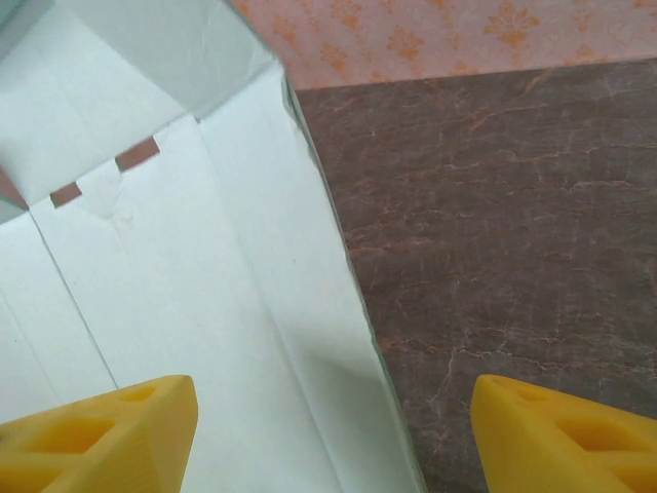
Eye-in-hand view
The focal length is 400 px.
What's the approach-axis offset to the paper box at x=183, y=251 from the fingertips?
3.9 centimeters in the pointing direction.

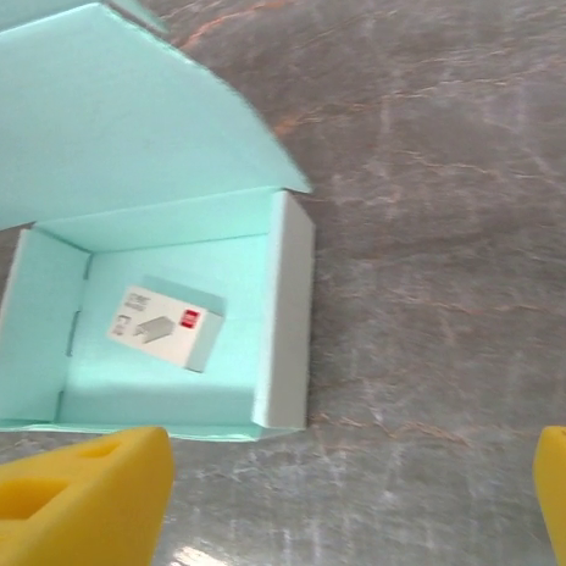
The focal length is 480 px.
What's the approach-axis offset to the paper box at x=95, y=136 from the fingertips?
11.1 centimeters in the pointing direction.

